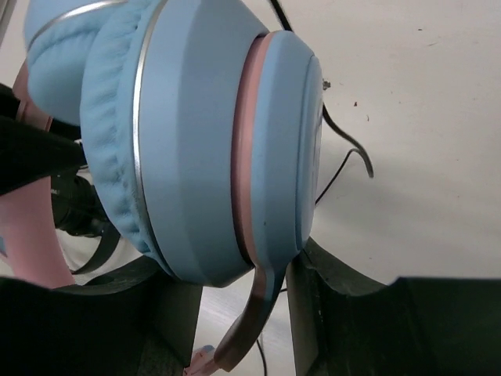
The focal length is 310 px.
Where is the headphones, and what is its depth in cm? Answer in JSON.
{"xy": [193, 102], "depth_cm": 7.7}
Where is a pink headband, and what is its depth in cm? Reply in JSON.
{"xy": [35, 258], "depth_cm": 18.5}
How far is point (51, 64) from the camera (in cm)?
10.7
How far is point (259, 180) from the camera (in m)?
0.080
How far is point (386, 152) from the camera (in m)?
0.309
